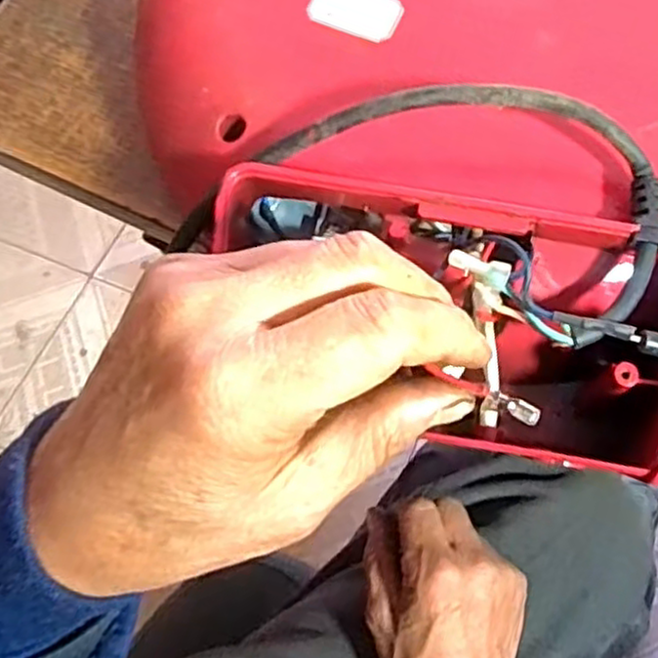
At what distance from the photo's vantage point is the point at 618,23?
28.7 centimetres

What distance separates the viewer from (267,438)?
0.185 metres

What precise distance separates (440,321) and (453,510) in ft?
0.887

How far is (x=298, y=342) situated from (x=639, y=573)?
1.265 feet

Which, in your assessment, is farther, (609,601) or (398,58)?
(609,601)

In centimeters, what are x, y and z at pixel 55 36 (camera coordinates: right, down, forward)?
(-13.7, -15.2, 38.9)

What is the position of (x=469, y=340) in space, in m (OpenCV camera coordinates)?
(0.041, 0.003, 0.202)

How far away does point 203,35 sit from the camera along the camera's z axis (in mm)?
299

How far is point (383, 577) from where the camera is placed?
1.415 ft

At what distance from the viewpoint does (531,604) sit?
445 mm

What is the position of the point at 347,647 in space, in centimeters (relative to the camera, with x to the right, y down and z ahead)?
(1.6, 19.5, 46.5)

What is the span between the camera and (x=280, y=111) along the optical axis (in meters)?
0.286

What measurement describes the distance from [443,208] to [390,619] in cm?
26.4

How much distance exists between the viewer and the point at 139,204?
1.178ft

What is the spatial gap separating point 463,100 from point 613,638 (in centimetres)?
36.8

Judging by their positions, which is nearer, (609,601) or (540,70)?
(540,70)

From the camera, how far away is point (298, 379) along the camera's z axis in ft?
0.592

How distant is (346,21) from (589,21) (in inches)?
4.14

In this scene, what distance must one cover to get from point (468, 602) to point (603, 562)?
11.1 cm

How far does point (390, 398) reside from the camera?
8.51 inches
